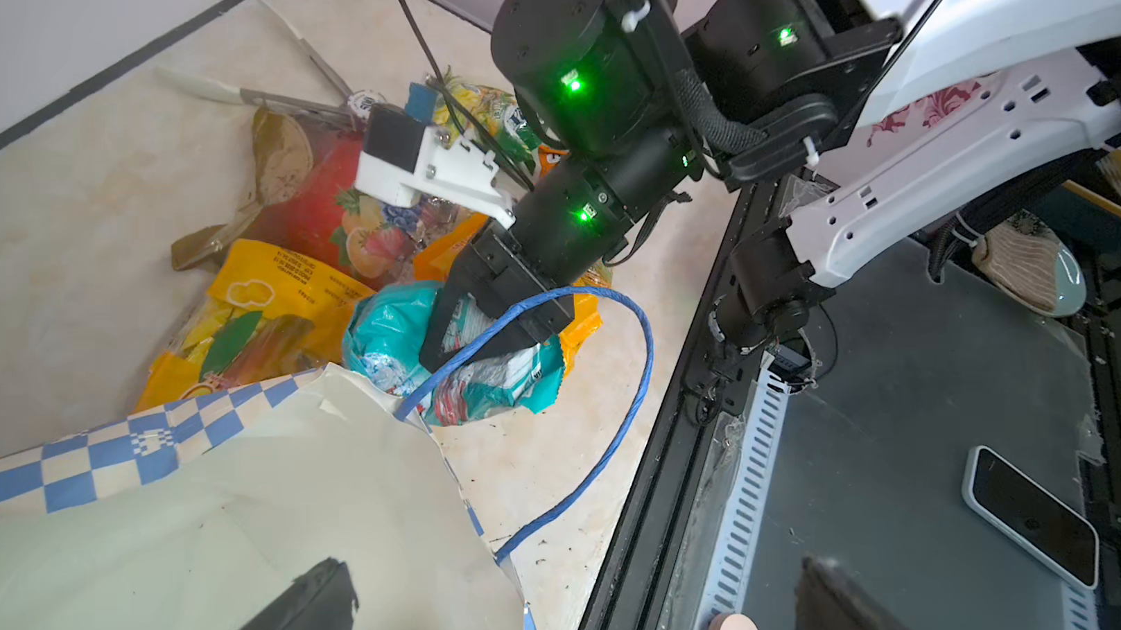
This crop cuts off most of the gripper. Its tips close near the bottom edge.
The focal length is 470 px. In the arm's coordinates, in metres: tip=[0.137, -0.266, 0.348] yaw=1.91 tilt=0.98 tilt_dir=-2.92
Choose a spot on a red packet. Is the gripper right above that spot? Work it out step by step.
Red packet: pixel (327, 209)
Going straight down, the gripper lands at: (492, 596)
Gap right in the image ≈ -0.173 m
Gap up in the image ≈ 0.293 m
Image right, in the arm's axes = (cos(yaw), sin(yaw)) = (cos(1.91), sin(1.91)) = (-0.333, 0.943)
Image up, in the arm's axes = (-sin(yaw), cos(yaw)) = (-0.943, -0.333)
Move = gap right × image right + gap up × image up = -0.173 × (-0.333, 0.943) + 0.293 × (-0.943, -0.333) = (-0.219, -0.261) m
New position = tip + move = (0.137, -0.266) + (-0.219, -0.261) = (-0.082, -0.527) m
Length of the move = √((-0.219)² + (-0.261)²) = 0.341 m
Lined up (within 0.02 m)? 0.341 ≥ 0.02, so no
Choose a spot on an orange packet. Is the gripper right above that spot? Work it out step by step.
Orange packet: pixel (270, 303)
Going straight down, the gripper lands at: (492, 596)
Gap right in the image ≈ -0.196 m
Gap up in the image ≈ 0.199 m
Image right, in the arm's axes = (cos(yaw), sin(yaw)) = (cos(1.91), sin(1.91)) = (-0.333, 0.943)
Image up, in the arm's axes = (-sin(yaw), cos(yaw)) = (-0.943, -0.333)
Move = gap right × image right + gap up × image up = -0.196 × (-0.333, 0.943) + 0.199 × (-0.943, -0.333) = (-0.122, -0.251) m
New position = tip + move = (0.137, -0.266) + (-0.122, -0.251) = (0.015, -0.517) m
Length of the move = √((-0.122)² + (-0.251)²) = 0.279 m
Lined up (within 0.02 m)? 0.279 ≥ 0.02, so no
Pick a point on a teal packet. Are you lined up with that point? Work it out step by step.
Teal packet: pixel (392, 330)
Going straight down, the gripper lands at: (492, 596)
Gap right in the image ≈ -0.082 m
Gap up in the image ≈ 0.143 m
Image right, in the arm's axes = (cos(yaw), sin(yaw)) = (cos(1.91), sin(1.91)) = (-0.333, 0.943)
Image up, in the arm's axes = (-sin(yaw), cos(yaw)) = (-0.943, -0.333)
Move = gap right × image right + gap up × image up = -0.082 × (-0.333, 0.943) + 0.143 × (-0.943, -0.333) = (-0.108, -0.125) m
New position = tip + move = (0.137, -0.266) + (-0.108, -0.125) = (0.029, -0.391) m
Length of the move = √((-0.108)² + (-0.125)²) = 0.165 m
Lined up (within 0.02 m)? 0.165 ≥ 0.02, so no
